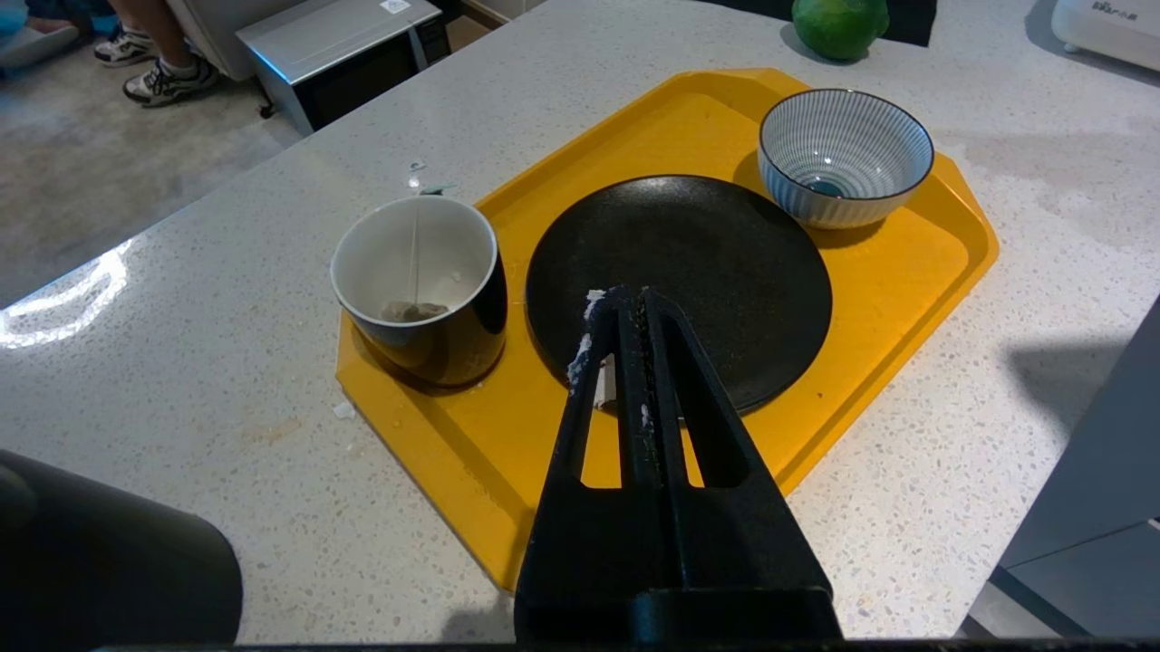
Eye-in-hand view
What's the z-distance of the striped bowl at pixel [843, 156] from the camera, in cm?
45.4 centimetres
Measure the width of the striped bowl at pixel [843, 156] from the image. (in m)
0.118 metres
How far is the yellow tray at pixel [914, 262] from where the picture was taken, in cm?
42.2 centimetres
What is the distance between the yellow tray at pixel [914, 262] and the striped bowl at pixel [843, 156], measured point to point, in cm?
9.9 centimetres
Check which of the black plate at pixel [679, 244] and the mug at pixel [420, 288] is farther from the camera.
the black plate
